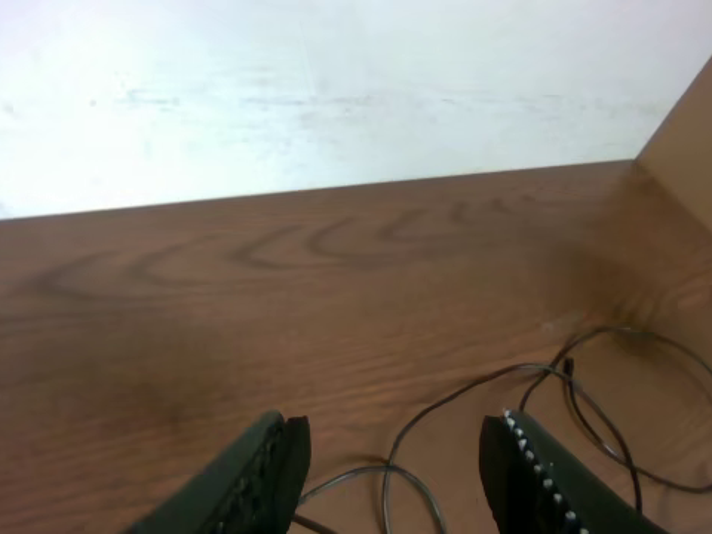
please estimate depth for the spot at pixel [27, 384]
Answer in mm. 444 mm
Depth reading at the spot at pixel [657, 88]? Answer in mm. 853 mm
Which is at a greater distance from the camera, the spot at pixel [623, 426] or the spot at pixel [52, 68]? the spot at pixel [623, 426]
